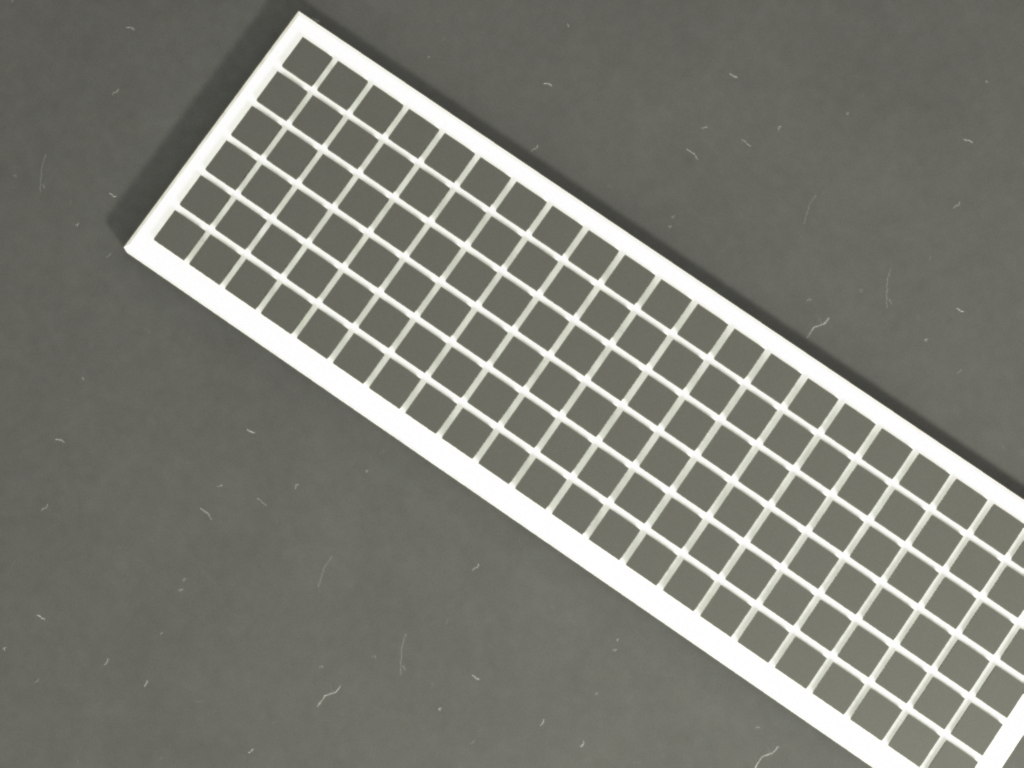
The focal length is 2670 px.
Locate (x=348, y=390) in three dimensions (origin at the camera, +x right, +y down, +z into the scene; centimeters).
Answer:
(-7.0, 0.3, 114.5)

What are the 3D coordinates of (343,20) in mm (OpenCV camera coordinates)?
(-75, -162, 1189)

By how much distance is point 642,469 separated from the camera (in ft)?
3.73

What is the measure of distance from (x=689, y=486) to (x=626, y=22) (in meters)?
0.21

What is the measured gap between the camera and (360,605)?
1142mm

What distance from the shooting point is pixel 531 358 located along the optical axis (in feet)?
3.75

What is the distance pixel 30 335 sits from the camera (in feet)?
3.81

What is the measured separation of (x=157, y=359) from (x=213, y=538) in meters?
0.08

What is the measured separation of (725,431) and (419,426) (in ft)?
0.43

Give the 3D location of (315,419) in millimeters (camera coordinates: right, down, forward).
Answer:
(-85, 15, 1157)

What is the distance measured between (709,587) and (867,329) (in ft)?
0.45

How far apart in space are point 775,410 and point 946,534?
0.293ft

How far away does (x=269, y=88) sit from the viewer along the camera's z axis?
116.5 cm

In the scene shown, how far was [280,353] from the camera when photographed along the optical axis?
3.769ft

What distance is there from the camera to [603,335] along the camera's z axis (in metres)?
1.15

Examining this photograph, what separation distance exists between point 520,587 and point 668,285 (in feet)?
0.47

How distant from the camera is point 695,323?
3.765 ft

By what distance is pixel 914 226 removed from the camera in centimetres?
117.3
